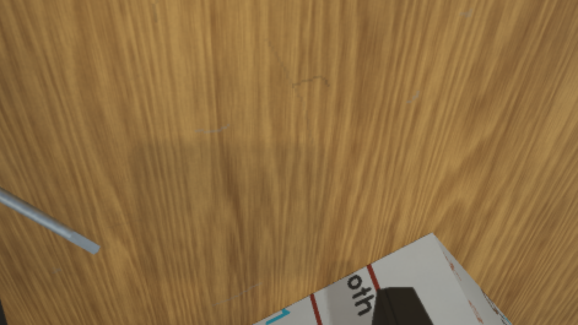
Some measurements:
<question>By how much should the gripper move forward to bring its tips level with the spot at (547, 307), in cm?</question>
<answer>8.8cm.</answer>
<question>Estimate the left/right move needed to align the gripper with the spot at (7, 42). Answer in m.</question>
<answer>0.040m left.</answer>
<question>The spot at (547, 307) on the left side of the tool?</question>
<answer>No.</answer>
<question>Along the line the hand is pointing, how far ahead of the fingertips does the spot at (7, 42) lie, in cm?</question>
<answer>2.9cm.</answer>
